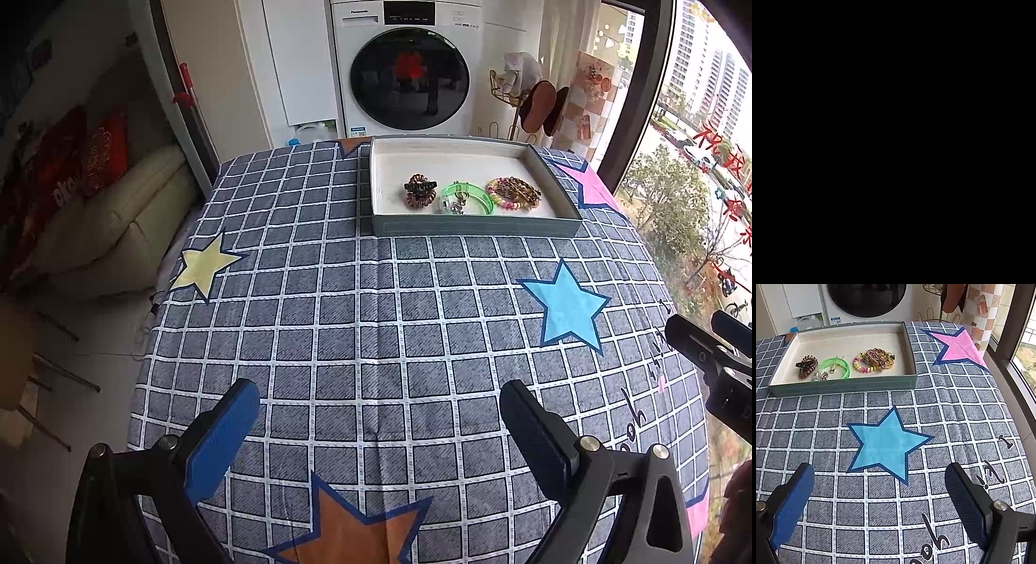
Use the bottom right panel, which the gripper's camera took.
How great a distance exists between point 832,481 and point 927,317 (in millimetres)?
1346

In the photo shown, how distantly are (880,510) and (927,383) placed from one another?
0.245 metres

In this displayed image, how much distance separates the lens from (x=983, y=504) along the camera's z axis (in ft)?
0.249

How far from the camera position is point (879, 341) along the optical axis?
45.1 cm

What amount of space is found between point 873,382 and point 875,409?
0.159ft

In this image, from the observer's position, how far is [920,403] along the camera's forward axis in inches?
13.66

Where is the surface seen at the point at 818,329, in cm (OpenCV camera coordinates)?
(-20.0, -24.6, 44.5)

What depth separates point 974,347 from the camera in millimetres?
458

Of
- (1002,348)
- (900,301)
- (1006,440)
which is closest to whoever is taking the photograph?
(1006,440)

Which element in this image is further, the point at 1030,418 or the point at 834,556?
the point at 1030,418

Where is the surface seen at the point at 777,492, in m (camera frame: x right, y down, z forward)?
(-0.053, 0.032, 0.074)

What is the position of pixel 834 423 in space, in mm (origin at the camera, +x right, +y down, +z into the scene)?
(-103, 0, 321)

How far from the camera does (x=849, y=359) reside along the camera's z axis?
0.412 m

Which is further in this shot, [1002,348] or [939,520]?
[1002,348]

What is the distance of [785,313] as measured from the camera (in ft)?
3.286

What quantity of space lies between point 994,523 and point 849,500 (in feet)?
0.723

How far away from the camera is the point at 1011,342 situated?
0.919 meters

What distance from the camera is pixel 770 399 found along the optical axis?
13.77 inches

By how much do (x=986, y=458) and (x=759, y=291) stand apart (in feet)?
3.888

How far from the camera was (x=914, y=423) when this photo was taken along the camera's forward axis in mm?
324

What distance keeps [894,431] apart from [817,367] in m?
0.223

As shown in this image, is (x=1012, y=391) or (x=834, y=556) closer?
(x=834, y=556)

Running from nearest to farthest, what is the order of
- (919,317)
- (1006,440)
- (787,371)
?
(1006,440) < (787,371) < (919,317)
